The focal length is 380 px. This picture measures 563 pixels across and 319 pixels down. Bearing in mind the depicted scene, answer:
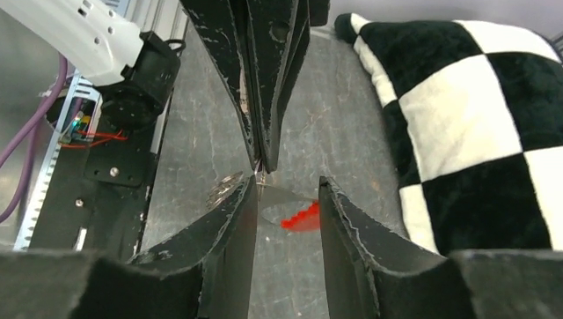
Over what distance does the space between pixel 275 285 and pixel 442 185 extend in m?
0.27

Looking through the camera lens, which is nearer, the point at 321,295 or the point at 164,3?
the point at 321,295

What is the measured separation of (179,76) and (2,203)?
0.27m

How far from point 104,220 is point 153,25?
30.2 cm

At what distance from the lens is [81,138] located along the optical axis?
0.49m

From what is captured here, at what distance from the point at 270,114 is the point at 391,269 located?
11.9 centimetres

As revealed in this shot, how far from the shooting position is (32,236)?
44.0cm

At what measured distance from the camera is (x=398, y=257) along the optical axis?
7.3 cm

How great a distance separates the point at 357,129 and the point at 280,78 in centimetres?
48.9

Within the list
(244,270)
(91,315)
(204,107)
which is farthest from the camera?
(204,107)

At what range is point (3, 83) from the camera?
483 millimetres

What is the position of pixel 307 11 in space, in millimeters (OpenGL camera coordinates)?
(13, 71, -177)

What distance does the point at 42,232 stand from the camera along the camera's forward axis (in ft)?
1.46

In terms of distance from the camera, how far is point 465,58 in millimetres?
532

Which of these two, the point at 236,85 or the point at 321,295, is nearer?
the point at 236,85

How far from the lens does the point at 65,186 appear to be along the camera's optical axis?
1.526 ft

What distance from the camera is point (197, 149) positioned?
53.9 cm

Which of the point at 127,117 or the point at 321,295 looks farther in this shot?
the point at 321,295

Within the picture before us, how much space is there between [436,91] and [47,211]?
1.759ft

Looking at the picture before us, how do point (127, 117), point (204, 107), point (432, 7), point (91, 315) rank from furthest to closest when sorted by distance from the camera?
1. point (432, 7)
2. point (204, 107)
3. point (127, 117)
4. point (91, 315)

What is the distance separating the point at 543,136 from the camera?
484mm

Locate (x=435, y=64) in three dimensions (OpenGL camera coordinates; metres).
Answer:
(0.229, 0.141, -0.552)

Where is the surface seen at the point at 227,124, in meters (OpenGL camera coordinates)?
(-0.080, 0.052, -0.566)
